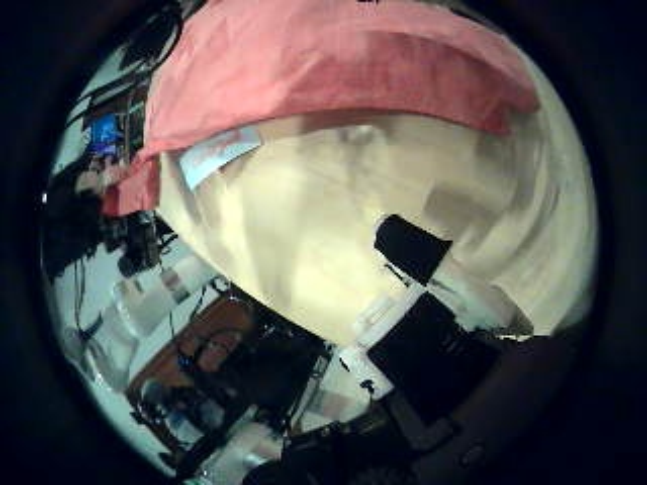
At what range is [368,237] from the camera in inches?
4.83

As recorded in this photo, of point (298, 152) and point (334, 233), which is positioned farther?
point (334, 233)

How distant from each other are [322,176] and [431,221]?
90mm

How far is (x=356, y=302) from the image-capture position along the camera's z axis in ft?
0.536

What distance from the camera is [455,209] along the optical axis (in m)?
0.083

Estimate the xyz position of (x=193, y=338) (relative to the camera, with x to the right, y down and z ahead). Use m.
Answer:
(-1.230, 0.984, 1.035)

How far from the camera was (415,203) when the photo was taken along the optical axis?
95 millimetres

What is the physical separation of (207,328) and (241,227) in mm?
1706

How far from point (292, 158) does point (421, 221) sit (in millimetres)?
114

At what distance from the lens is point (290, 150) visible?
0.379 ft

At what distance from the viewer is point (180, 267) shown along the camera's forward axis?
0.303 meters

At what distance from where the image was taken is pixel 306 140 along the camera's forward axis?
0.349ft

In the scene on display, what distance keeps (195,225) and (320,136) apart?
311mm

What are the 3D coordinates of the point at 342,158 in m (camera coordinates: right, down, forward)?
(0.018, -0.058, 0.103)

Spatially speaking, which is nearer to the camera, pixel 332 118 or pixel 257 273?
pixel 332 118

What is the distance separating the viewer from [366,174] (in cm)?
10.1

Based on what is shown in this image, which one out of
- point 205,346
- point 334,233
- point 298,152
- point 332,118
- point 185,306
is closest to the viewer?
point 332,118

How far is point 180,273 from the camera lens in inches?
11.57

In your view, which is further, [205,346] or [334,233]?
[205,346]

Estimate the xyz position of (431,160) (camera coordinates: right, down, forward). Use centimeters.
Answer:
(7.4, -5.1, 7.8)

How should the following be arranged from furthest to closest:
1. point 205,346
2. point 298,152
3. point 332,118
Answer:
1. point 205,346
2. point 298,152
3. point 332,118

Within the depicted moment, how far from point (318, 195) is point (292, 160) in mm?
37

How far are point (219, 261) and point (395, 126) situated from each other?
1.134ft
